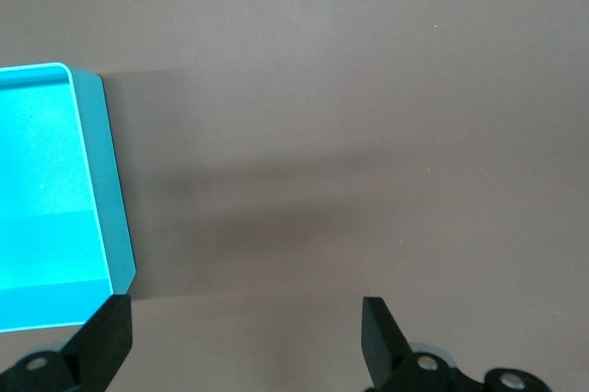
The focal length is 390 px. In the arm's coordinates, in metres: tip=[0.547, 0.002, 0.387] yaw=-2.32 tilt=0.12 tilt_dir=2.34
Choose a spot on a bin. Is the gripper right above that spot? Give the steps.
Bin: pixel (28, 192)
Spot straight below the gripper: (266, 151)
Gap right in the picture ≈ -0.304 m
Gap up in the picture ≈ -0.048 m
Picture right, in the arm's axes = (cos(yaw), sin(yaw)) = (cos(-2.32), sin(-2.32)) = (-0.681, -0.732)
Picture up, in the arm's axes = (-sin(yaw), cos(yaw)) = (0.732, -0.681)
Move = gap right * picture right + gap up * picture up = -0.304 * (-0.681, -0.732) + (-0.048) * (0.732, -0.681) = (0.172, 0.255) m
New position = tip + move = (0.547, 0.002) + (0.172, 0.255) = (0.719, 0.257) m
Distance to move = sqrt(0.172^2 + 0.255^2) = 0.308 m
Lined up (within 0.02 m)? 0.308 >= 0.02, so no
